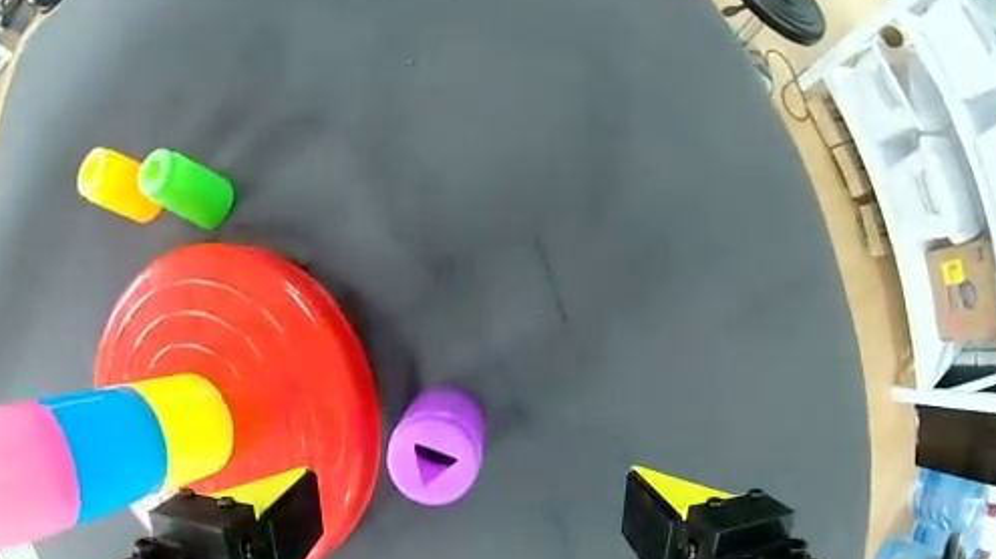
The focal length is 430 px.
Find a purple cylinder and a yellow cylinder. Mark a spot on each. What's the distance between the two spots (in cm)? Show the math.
Purple cylinder: pixel (437, 441), depth ~ 13.5 cm
Yellow cylinder: pixel (192, 411), depth ~ 13.8 cm
Offset in the image plane ~ 10.2 cm
Depth offset = 13.8 - 13.5 = 0.3 cm
Straight-line distance = sqrt(offset in the image plane**2 + depth offset**2) = sqrt(10.2**2 + 0.3**2) = 10.2 cm
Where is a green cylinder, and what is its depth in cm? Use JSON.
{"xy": [178, 183], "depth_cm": 14.5}
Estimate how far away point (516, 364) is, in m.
0.188
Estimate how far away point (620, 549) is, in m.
0.186
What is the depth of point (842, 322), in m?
0.192
